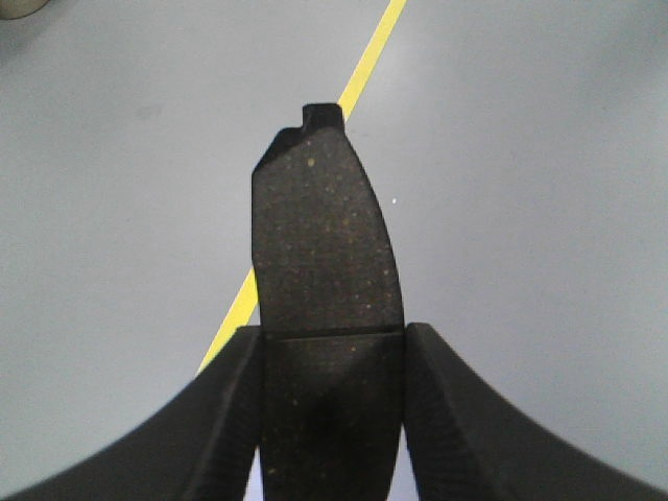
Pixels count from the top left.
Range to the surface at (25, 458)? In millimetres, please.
about 1040 millimetres
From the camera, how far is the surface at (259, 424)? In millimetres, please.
about 112 millimetres
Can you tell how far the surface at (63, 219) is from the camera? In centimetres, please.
about 138.9 centimetres
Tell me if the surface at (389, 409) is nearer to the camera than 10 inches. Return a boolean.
true
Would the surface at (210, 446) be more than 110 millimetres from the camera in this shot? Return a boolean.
false
